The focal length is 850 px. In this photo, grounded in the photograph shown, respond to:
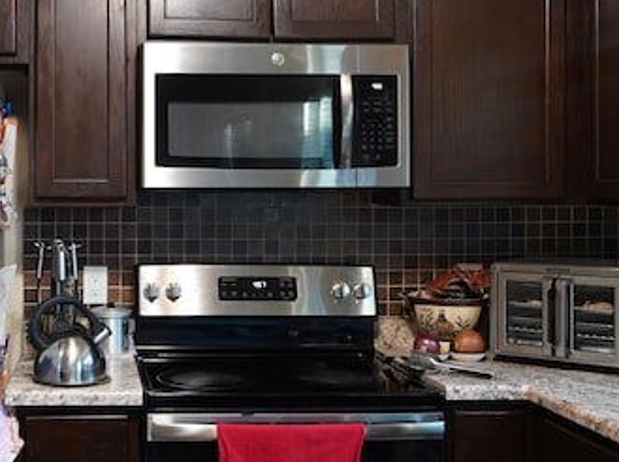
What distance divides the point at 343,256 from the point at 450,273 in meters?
0.34

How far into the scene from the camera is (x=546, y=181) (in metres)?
2.61

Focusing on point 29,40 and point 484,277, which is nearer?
point 29,40

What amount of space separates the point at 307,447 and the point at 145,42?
119cm

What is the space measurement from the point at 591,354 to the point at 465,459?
48 cm

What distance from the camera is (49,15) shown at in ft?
7.62

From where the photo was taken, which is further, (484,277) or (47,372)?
(484,277)

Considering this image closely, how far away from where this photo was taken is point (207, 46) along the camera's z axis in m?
2.35

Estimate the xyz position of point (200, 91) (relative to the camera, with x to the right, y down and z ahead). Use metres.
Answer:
(-0.30, -0.39, 2.35)

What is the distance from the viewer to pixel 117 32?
2.36 metres

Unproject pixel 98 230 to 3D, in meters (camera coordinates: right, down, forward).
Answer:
(-0.67, 0.00, 2.68)

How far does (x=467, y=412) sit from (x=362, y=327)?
0.55 meters

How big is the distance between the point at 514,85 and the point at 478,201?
0.36 m

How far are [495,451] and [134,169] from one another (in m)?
1.23

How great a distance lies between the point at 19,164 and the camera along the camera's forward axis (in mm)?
2470

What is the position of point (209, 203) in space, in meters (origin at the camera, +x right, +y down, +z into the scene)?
(-0.32, -0.09, 2.74)

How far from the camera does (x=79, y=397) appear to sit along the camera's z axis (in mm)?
2104

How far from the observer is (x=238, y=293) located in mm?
2651

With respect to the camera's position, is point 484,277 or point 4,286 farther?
point 484,277

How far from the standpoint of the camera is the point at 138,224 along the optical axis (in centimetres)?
270

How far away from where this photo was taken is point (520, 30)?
257 centimetres
